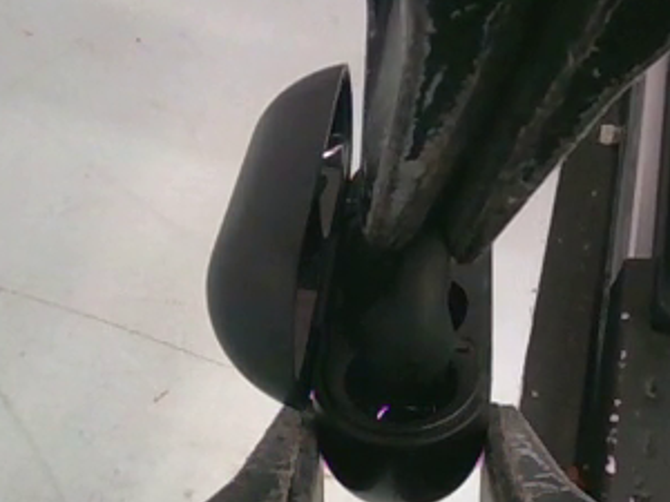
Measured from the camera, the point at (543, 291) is 372 mm away.
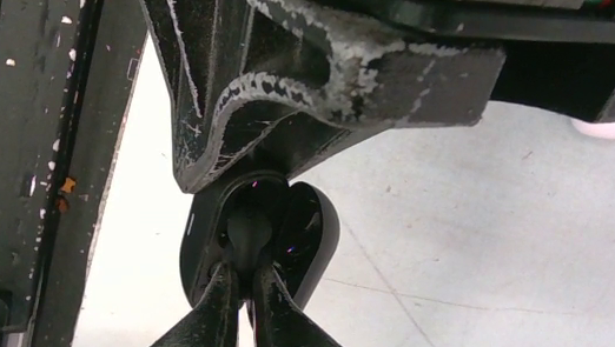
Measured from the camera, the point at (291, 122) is 145 mm away.
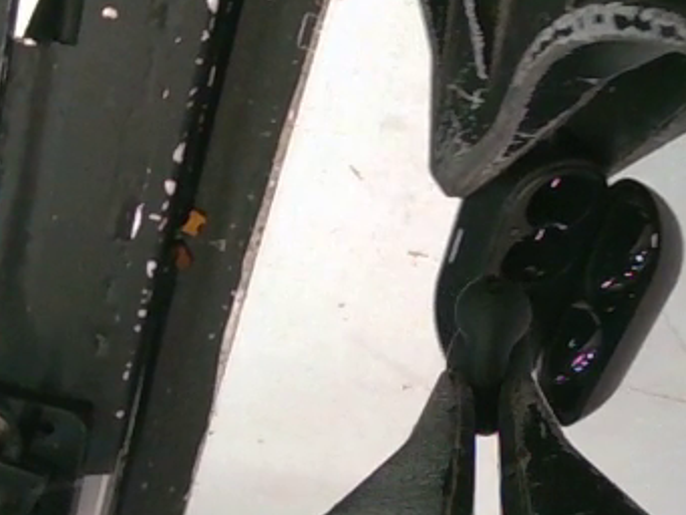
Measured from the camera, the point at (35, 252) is 336 mm away.
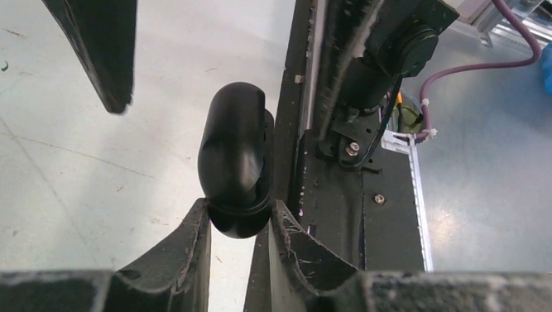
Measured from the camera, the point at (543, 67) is 620 mm away.
